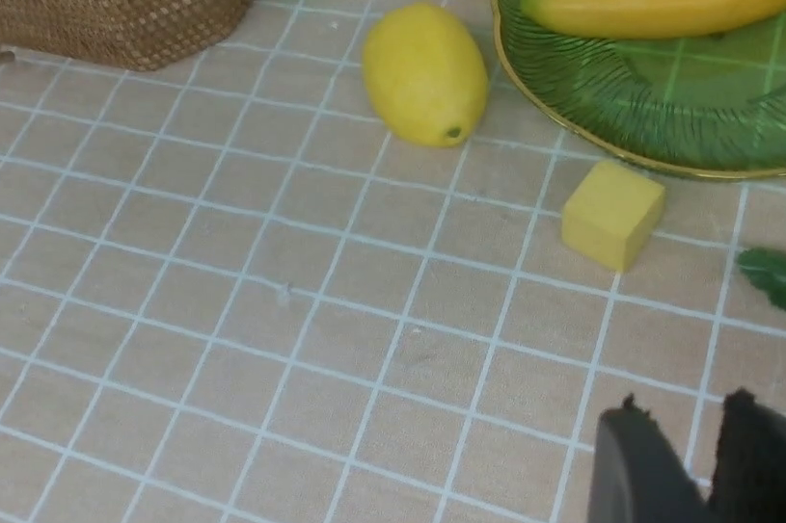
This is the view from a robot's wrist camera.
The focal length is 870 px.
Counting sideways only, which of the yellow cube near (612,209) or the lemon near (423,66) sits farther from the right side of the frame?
The lemon

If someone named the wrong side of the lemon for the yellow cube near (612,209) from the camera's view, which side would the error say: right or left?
Left

